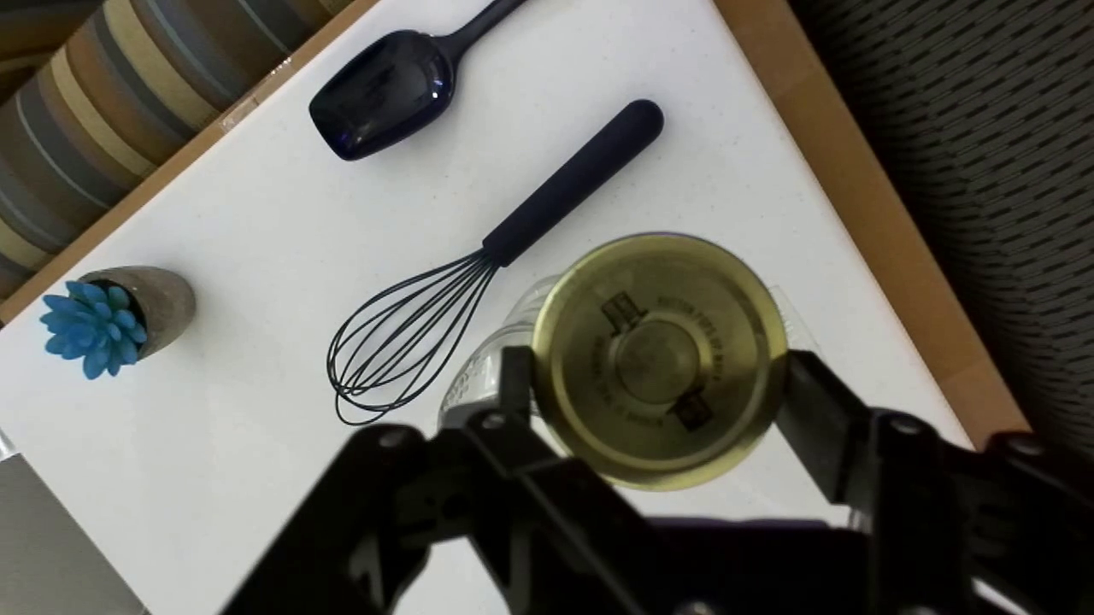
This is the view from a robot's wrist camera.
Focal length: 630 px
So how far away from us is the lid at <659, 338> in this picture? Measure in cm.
15.5 cm
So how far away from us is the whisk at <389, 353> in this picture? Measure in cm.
42.3 cm
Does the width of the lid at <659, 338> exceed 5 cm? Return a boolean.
true
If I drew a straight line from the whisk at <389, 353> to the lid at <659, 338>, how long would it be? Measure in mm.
301 mm
